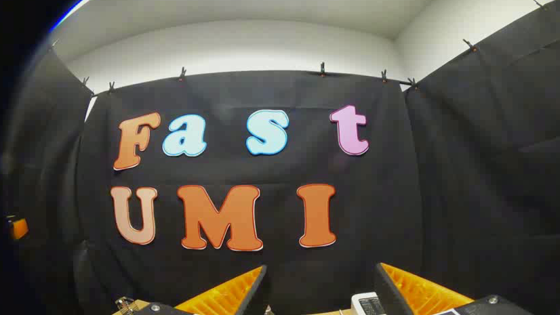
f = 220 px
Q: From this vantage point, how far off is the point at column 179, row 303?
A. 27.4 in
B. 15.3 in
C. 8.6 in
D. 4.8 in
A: A
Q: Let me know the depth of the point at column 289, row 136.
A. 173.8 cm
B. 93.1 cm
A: B
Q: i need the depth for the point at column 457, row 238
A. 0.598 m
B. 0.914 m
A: A
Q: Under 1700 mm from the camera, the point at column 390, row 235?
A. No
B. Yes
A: B
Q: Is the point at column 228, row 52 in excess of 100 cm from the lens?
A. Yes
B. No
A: A
